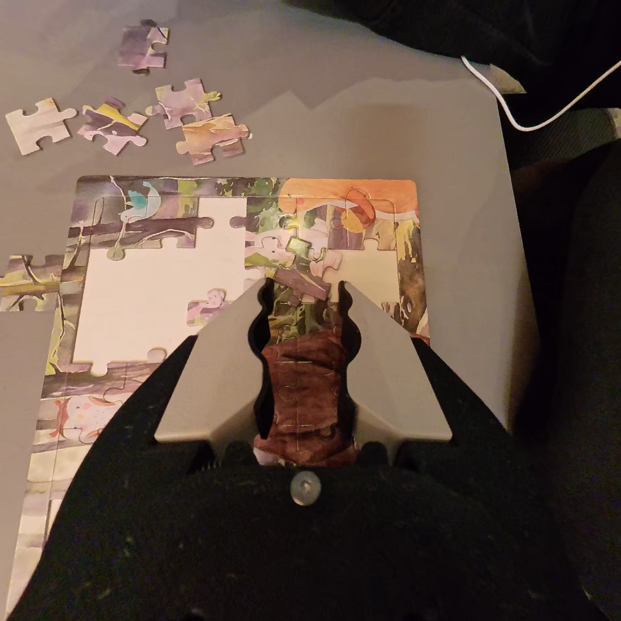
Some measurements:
Operator: Of point [569, 356] and the grey table located at [336, 134], which sits deeper in the scene?
Robot: the grey table located at [336, 134]
Operator: From the camera's point of view, is the puzzle board located at [408, 268] or point [397, 620] farther away?
Robot: the puzzle board located at [408, 268]
Operator: Okay, point [601, 584] versus point [426, 97]: which one's closer to the camera?
Robot: point [601, 584]
Operator: depth from camera for point [439, 513]
Use mm.
Robot: 47 millimetres
Operator: Is point [128, 199] in front of point [484, 66], as seen from the camera? Yes or no?
Robot: yes
Operator: Give the 3D distance separating the grey table located at [336, 134] and the puzzle board located at [408, 268]. Use mm.
Robot: 105 millimetres
